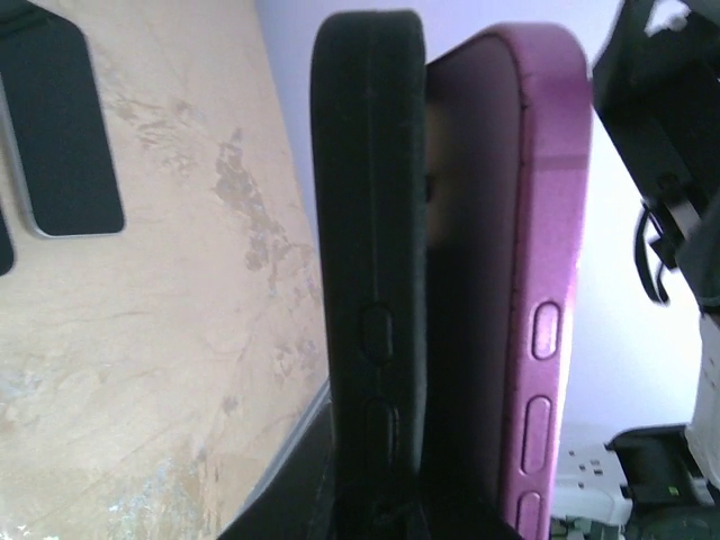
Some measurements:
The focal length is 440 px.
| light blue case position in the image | not found |
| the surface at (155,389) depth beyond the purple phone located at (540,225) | 0.273 m |
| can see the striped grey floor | no |
